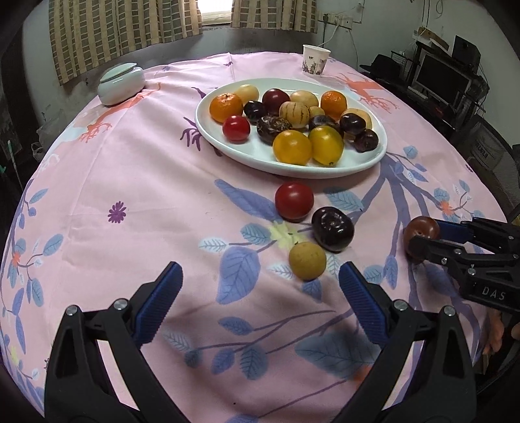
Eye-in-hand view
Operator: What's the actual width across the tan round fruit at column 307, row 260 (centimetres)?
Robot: Somewhere near 2.6 cm.
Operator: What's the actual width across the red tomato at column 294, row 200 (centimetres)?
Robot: Somewhere near 3.3 cm.
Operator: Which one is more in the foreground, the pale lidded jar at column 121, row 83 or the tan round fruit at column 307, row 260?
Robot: I'd say the tan round fruit.
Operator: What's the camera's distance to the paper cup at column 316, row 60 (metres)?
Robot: Close to 0.382 m.
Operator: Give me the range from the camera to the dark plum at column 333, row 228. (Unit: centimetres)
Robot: It's about 13.5 cm away.
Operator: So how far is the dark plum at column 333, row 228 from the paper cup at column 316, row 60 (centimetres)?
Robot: Around 45.6 cm, point to point.
